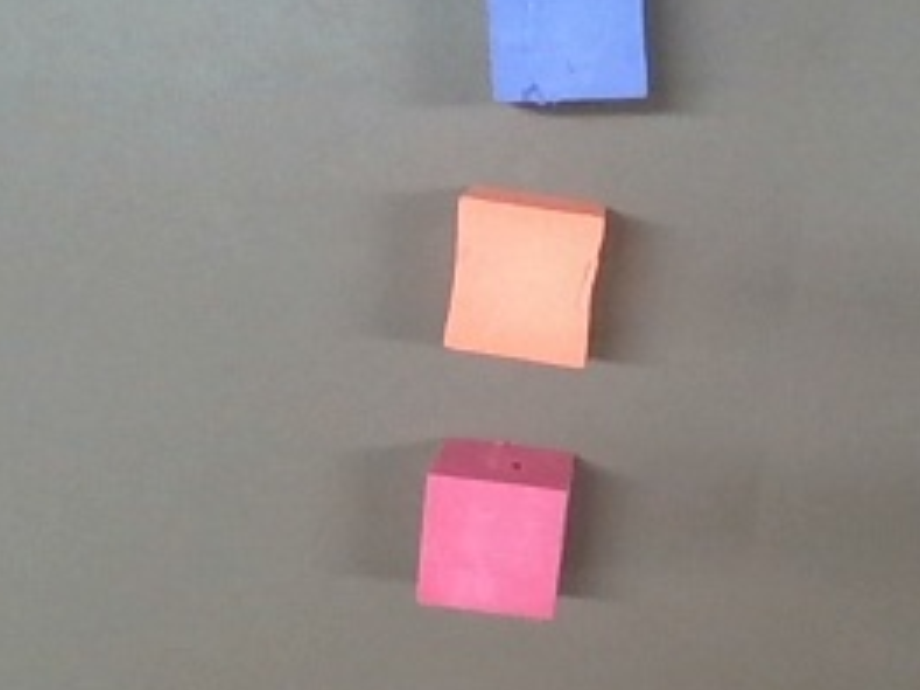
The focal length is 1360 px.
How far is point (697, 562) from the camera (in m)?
0.643
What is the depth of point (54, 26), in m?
0.590
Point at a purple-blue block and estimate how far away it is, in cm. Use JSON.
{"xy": [561, 5], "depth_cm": 53.1}
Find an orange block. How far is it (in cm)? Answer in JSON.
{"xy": [529, 250], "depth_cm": 55.5}
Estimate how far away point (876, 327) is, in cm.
61.8
